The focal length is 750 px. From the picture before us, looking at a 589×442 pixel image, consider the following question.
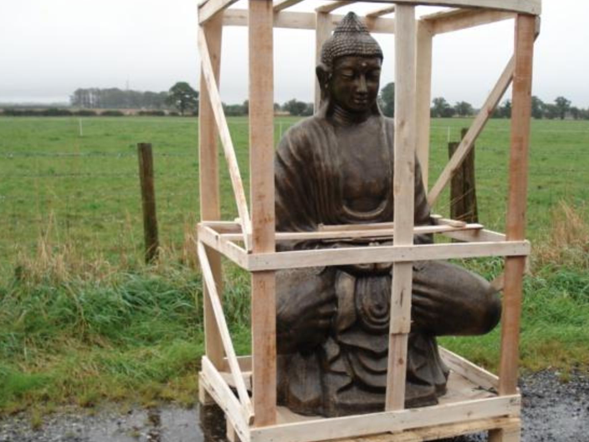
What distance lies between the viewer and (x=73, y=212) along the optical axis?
35.9 feet

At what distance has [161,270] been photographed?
19.9 feet

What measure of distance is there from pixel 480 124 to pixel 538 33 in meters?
0.57

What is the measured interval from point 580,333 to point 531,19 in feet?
9.41

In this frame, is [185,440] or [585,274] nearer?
[185,440]

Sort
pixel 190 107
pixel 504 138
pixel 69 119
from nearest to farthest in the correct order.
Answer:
1. pixel 504 138
2. pixel 190 107
3. pixel 69 119

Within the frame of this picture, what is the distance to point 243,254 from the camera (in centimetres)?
338

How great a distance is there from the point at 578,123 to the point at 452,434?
46690 millimetres

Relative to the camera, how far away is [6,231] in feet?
27.0

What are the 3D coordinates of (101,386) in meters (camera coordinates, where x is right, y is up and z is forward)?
(-1.19, -1.02, 4.67)

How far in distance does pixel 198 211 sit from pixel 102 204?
2.42 meters

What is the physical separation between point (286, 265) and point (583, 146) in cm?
2418

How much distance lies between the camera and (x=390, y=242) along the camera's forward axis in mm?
4084

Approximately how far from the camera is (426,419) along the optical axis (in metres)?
3.77

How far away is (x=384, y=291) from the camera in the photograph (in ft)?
12.9

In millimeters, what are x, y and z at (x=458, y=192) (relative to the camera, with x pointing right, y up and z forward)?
(1674, 294, 7664)

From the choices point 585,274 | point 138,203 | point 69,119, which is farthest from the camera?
point 69,119

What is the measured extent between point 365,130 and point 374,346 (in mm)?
1200

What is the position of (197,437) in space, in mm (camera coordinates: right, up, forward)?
(-527, -1183, 4106)

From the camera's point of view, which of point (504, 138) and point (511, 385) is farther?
point (504, 138)

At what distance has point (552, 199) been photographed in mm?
12893

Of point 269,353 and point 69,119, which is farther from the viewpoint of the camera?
point 69,119

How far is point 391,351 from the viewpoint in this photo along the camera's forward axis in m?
3.63
